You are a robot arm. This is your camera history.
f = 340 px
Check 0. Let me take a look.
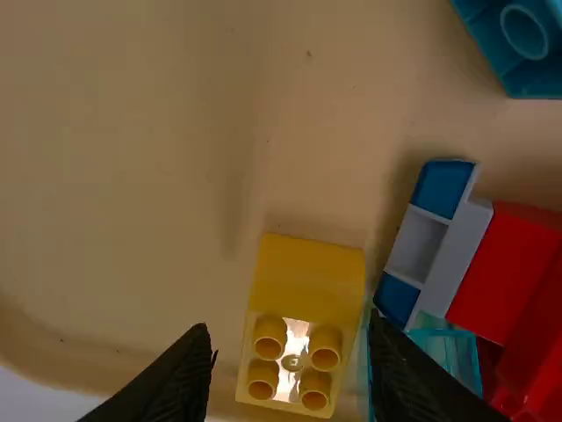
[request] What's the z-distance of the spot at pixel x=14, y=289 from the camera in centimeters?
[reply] The spot at pixel x=14, y=289 sits about 12.8 cm away.
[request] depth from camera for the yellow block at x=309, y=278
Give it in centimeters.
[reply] I'd say 9.8 cm.
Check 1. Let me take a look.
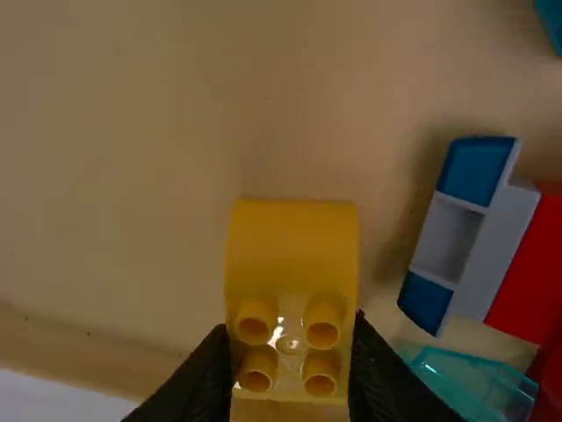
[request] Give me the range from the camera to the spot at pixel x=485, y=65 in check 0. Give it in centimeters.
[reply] The depth is 8.9 cm.
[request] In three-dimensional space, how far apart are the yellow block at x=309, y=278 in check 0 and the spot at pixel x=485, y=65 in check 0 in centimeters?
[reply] I'd say 7.3 cm.
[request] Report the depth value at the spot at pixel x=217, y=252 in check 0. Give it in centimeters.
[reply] I'd estimate 11.5 cm.
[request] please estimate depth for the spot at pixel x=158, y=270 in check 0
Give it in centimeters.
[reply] That's 12.0 cm.
